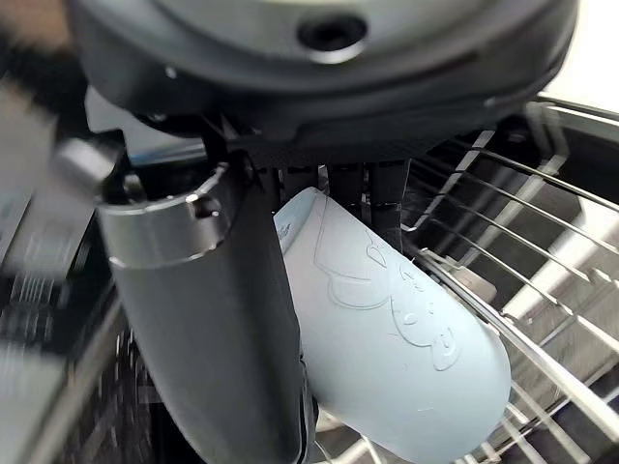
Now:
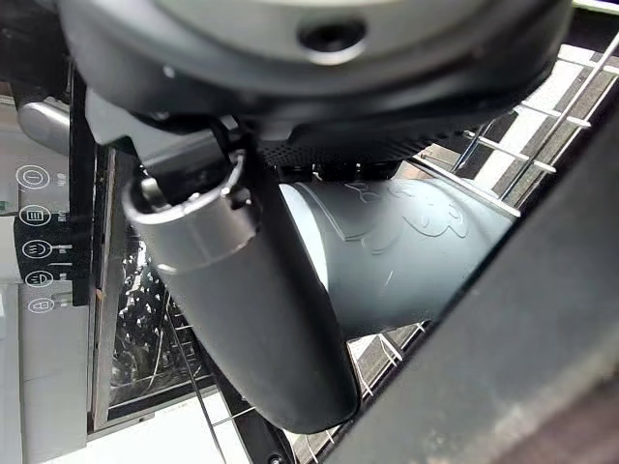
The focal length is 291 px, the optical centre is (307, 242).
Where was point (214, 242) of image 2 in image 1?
moved
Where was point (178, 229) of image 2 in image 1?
moved
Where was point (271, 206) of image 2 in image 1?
on the gripper
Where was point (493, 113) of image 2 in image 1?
on the gripper
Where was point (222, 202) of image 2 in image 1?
moved
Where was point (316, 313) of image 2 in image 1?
on the gripper
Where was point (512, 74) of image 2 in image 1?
on the gripper
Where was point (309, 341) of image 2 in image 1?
on the gripper
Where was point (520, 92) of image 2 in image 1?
on the gripper
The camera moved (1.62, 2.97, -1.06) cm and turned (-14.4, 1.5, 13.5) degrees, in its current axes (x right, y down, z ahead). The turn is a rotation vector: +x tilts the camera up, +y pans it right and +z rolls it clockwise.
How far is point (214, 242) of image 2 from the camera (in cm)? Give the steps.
Match in image 1: it moved, so can't triangulate
Depth ≈ 5.8 cm
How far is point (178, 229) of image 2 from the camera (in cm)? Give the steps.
Match in image 1: it moved, so can't triangulate
Depth ≈ 5.7 cm
